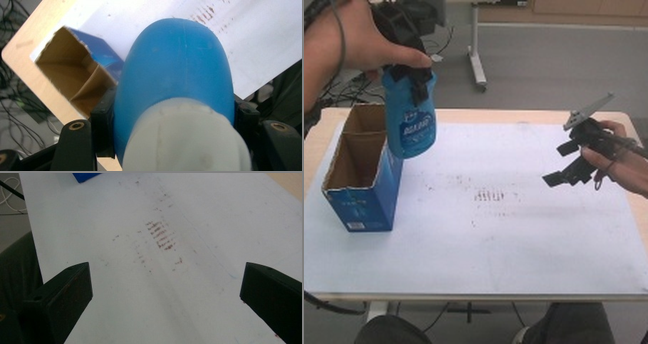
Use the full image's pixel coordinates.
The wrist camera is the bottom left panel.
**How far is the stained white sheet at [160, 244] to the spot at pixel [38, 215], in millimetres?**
approx. 288 mm

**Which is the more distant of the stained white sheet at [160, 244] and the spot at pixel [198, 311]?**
the stained white sheet at [160, 244]

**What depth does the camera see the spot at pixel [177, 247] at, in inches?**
approx. 11.2 in

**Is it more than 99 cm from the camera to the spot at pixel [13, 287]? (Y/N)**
N

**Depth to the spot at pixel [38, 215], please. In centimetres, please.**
approx. 35.0 cm

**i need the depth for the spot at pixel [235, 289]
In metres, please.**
approx. 0.248 m

